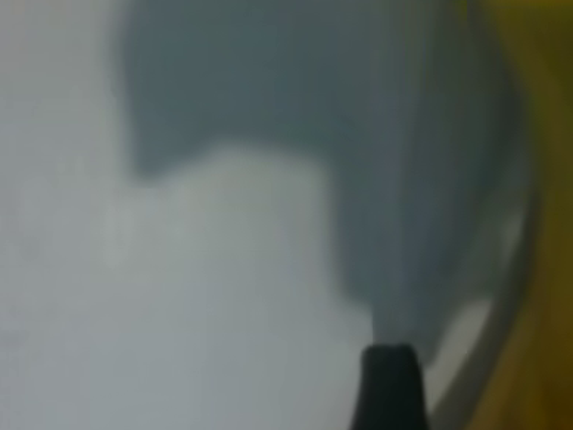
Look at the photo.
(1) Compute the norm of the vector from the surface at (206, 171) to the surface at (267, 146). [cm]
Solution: 0.9 cm
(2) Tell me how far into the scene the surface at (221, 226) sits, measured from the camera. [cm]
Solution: 10.9 cm
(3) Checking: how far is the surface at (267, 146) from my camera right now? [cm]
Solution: 10.6 cm
